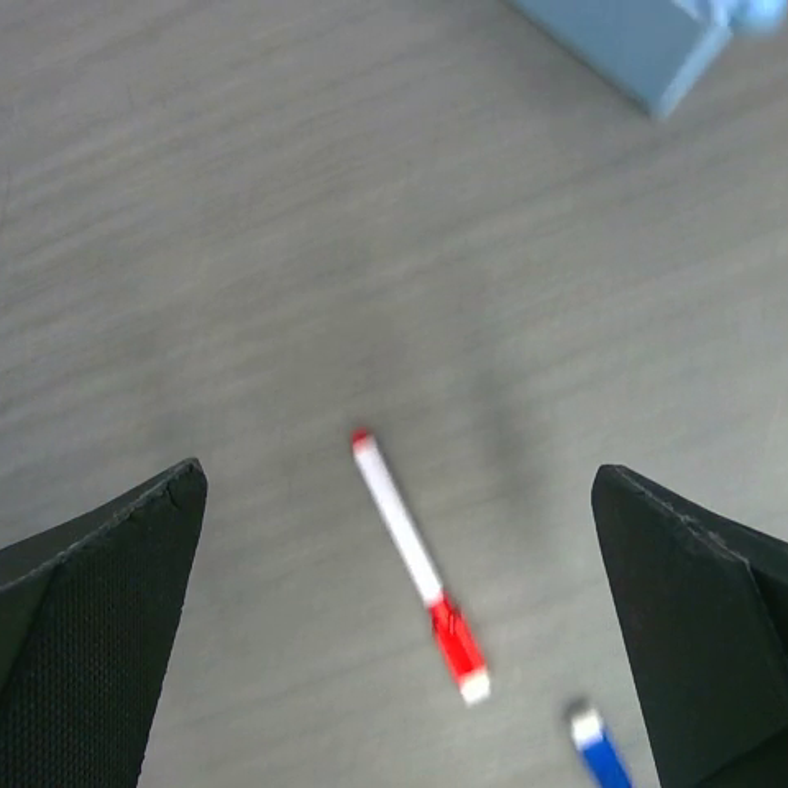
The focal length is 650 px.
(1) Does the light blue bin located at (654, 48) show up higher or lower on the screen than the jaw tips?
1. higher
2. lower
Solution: 1. higher
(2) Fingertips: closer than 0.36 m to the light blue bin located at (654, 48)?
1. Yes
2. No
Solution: 1. Yes
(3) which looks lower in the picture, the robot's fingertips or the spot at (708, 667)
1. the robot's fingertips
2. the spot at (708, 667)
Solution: 2. the spot at (708, 667)
